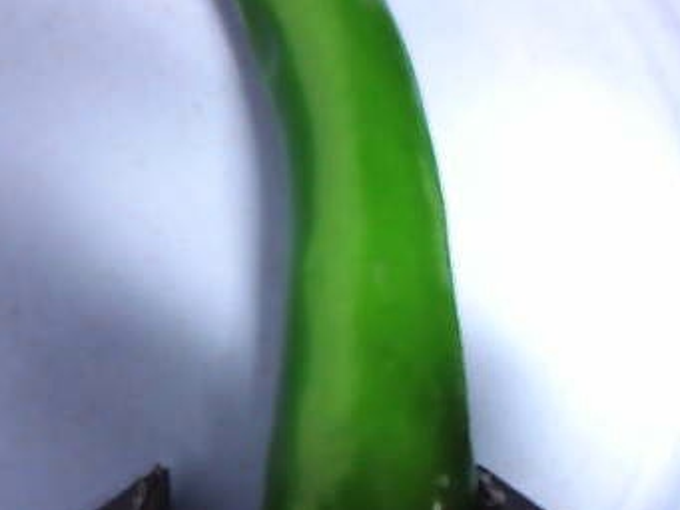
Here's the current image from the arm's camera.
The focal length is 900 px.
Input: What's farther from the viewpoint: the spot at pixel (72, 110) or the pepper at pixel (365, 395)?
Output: The spot at pixel (72, 110).
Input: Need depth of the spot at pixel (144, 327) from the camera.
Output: About 13.8cm.
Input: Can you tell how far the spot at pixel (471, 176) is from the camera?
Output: About 15.9cm.
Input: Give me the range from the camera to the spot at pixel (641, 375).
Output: About 15.8cm.
